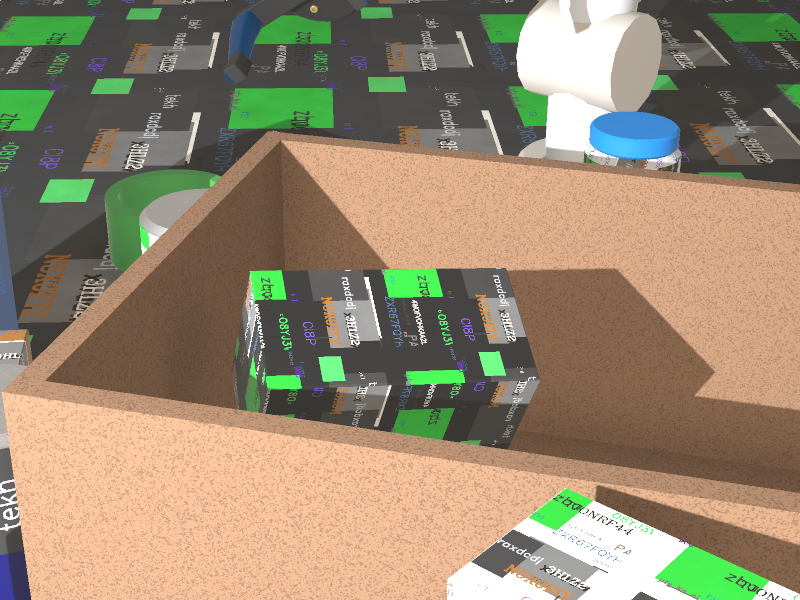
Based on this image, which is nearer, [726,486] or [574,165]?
[726,486]

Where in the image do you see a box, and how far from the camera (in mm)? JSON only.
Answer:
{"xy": [387, 351], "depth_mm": 604}

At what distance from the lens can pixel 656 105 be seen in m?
1.35

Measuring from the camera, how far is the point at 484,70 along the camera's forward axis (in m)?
1.44

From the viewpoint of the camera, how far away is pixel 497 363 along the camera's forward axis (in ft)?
2.01

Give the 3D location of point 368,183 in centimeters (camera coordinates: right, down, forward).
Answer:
(-1.8, -6.5, 75.7)

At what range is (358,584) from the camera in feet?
1.67

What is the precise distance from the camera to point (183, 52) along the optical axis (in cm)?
149.1

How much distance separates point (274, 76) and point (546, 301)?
2.390 feet

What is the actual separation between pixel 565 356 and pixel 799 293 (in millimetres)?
134

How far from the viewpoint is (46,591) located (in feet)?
1.81

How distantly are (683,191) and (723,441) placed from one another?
0.15 m

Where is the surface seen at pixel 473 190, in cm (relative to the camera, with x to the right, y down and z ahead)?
(4.0, -6.0, 74.3)

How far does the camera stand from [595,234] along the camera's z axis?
73.6cm

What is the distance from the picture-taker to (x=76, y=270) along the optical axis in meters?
1.00

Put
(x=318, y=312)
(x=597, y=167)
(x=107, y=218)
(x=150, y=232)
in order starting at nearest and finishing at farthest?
1. (x=318, y=312)
2. (x=597, y=167)
3. (x=150, y=232)
4. (x=107, y=218)

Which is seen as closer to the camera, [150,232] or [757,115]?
[150,232]

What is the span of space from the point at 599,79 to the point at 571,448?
363 millimetres
